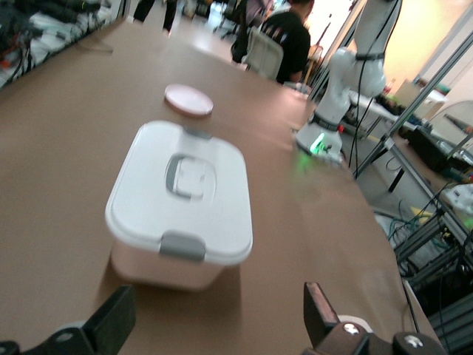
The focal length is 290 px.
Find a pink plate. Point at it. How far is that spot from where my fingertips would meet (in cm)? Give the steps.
Where the fingertips would meet: at (220, 289), depth ~ 16.4 cm
Pink plate: at (193, 103), depth ~ 106.5 cm
Ahead = object depth - fingertip depth = 106.5 - 16.4 = 90.1 cm
Right of the fingertips ~ -15.9 cm
Down from the fingertips ~ -35.1 cm
Distance = sqrt(ahead**2 + right**2 + down**2) = sqrt(90.1**2 + (-15.9)**2 + (-35.1)**2) = 98.0 cm
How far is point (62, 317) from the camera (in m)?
0.421
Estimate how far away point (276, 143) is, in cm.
114.9
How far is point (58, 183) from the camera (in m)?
0.592
